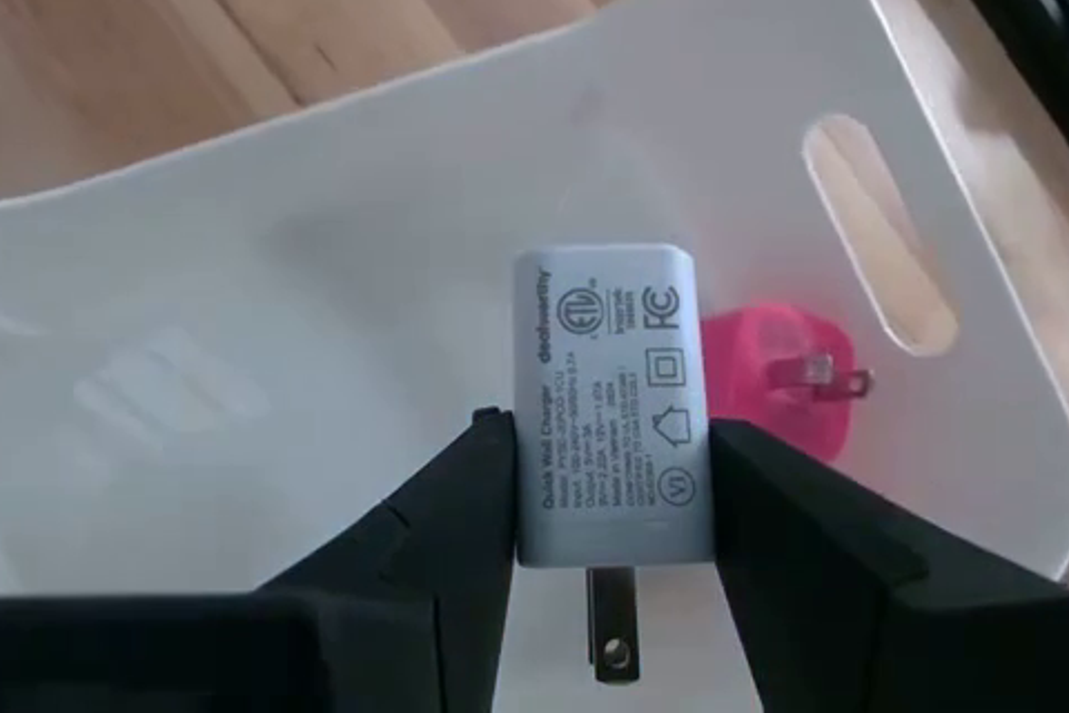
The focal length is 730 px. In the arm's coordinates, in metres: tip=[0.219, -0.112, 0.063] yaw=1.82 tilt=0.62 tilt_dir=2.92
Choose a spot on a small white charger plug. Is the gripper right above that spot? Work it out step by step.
Small white charger plug: at (609, 393)
Going straight down, the gripper lands at: (619, 438)
Error right in the image ~ -0.006 m
Error up in the image ~ 0.006 m
Image right, in the arm's axes = (cos(yaw), sin(yaw)) = (cos(1.82), sin(1.82)) = (-0.247, 0.969)
Image up, in the arm's axes = (-sin(yaw), cos(yaw)) = (-0.969, -0.247)
Move = error right * image right + error up * image up = -0.006 * (-0.247, 0.969) + 0.006 * (-0.969, -0.247) = (-0.004, -0.007) m
New position = tip + move = (0.219, -0.112) + (-0.004, -0.007) = (0.215, -0.119) m
Length of the move = sqrt((-0.004)**2 + (-0.007)**2) = 0.008 m
Lined up (within 0.02 m)? 0.008 < 0.02, so yes
